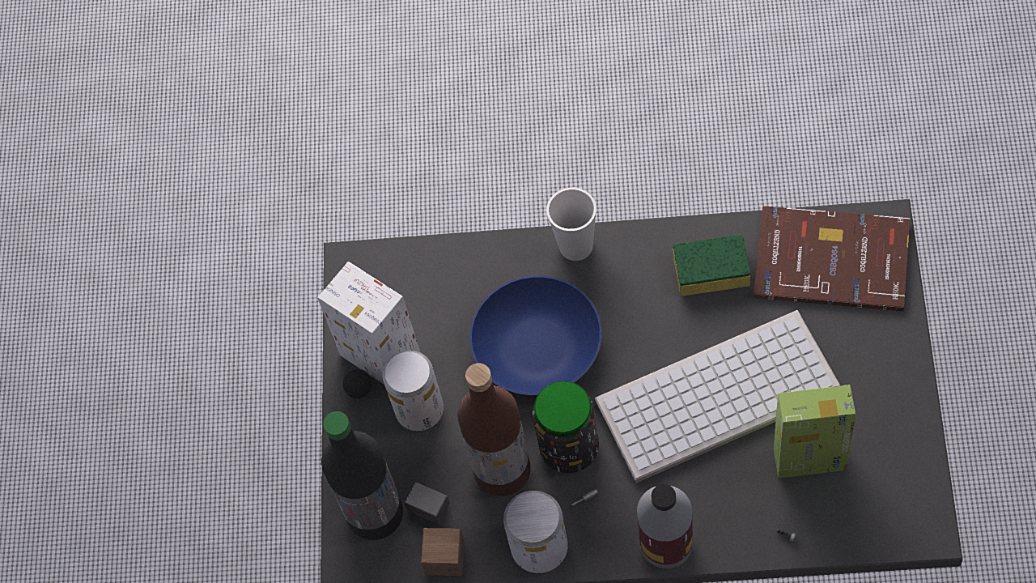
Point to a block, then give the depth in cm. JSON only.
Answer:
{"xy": [443, 551], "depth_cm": 249.9}

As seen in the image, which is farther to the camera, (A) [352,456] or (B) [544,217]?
(B) [544,217]

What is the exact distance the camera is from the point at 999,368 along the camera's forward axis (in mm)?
3322

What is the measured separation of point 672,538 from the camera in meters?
2.418

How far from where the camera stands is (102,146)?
145.02 inches

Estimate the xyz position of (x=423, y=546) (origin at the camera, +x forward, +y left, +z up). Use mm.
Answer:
(2504, 120, -326)

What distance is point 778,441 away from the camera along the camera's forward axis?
2488 millimetres

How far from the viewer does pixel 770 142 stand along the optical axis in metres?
3.561

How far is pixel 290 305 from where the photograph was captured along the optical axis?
3.495 meters

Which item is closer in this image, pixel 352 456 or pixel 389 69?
pixel 352 456

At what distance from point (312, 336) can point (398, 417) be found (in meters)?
0.882

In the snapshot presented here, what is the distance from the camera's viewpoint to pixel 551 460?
2554 millimetres

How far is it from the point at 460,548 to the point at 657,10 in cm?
151.6

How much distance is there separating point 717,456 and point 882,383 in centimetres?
24.2

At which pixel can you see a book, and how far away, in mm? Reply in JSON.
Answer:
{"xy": [832, 258], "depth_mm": 2680}

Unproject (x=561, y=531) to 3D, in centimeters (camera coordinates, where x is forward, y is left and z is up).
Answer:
(245.0, -5.4, -30.0)

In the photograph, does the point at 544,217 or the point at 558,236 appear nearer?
the point at 558,236

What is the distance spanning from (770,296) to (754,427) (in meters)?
0.195

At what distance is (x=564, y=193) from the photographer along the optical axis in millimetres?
2662
